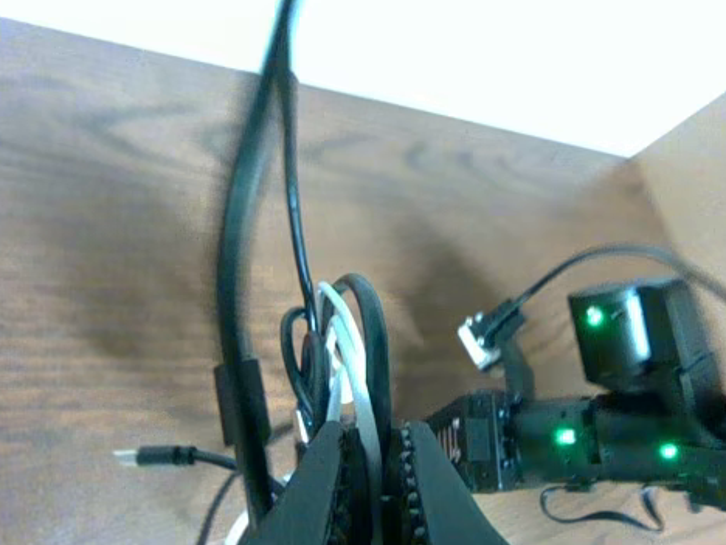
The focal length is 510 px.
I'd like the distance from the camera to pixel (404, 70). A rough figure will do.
About 59 cm.
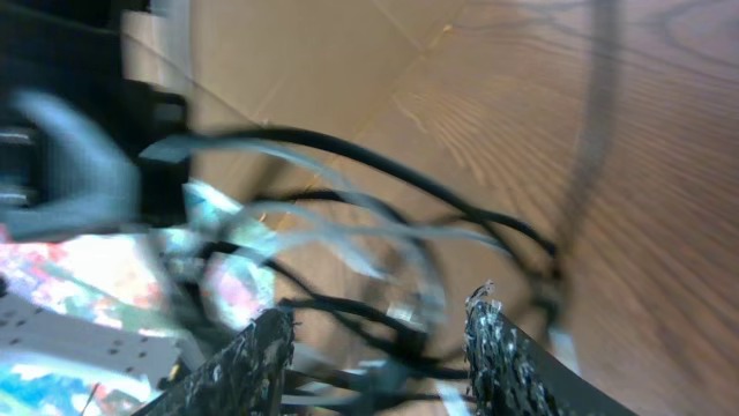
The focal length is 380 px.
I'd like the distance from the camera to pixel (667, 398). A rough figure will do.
About 23 cm.
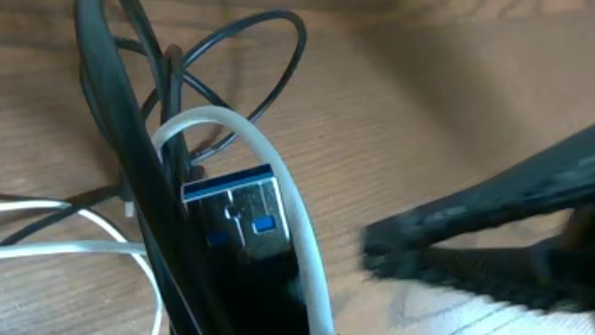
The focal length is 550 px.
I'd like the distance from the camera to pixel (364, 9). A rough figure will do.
About 42 cm.
